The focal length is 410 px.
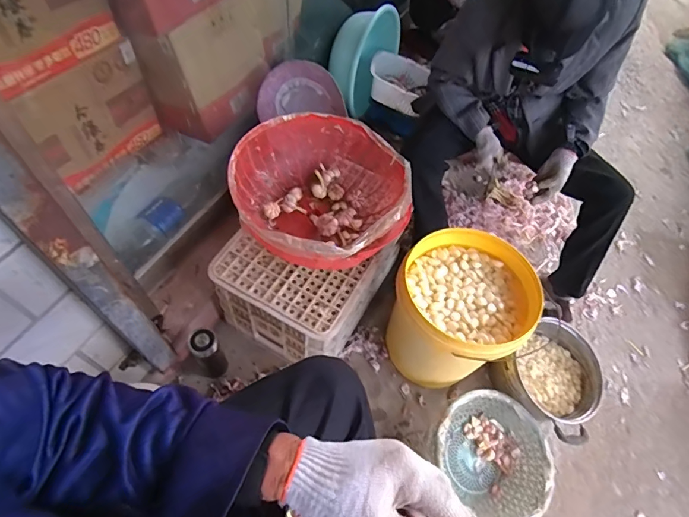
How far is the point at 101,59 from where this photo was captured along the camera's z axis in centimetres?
118.6

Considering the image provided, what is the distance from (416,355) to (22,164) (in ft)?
3.325

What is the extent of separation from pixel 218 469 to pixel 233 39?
1.322 meters

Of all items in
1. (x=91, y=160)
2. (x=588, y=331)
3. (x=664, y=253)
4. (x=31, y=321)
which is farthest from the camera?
(x=664, y=253)

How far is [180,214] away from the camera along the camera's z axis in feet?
4.368

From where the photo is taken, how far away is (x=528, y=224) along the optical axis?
1.726 m

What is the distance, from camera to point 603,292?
1.737 metres

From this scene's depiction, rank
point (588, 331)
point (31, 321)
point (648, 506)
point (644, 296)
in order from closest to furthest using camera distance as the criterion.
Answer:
1. point (31, 321)
2. point (648, 506)
3. point (588, 331)
4. point (644, 296)

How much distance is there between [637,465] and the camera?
1.417 meters

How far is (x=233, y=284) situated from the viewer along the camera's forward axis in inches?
42.75

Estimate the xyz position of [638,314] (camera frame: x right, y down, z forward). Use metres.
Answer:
(1.262, 0.239, 1.770)

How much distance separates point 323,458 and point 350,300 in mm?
705

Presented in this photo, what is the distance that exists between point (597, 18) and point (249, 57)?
1.019 metres

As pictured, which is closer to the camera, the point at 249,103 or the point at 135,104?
the point at 135,104

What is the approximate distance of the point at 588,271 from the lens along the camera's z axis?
140.6 cm

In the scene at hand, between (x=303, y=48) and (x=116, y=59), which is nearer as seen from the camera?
(x=116, y=59)

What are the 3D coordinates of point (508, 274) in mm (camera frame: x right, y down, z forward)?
(445, 43, 1124)

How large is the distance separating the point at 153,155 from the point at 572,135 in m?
1.314

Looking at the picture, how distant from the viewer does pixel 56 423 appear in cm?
32.8

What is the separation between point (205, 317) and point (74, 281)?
602 mm

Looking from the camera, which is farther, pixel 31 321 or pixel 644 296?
pixel 644 296

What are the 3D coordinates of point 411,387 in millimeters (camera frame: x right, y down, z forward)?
(207, 400, 1280)

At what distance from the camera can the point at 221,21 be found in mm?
1243
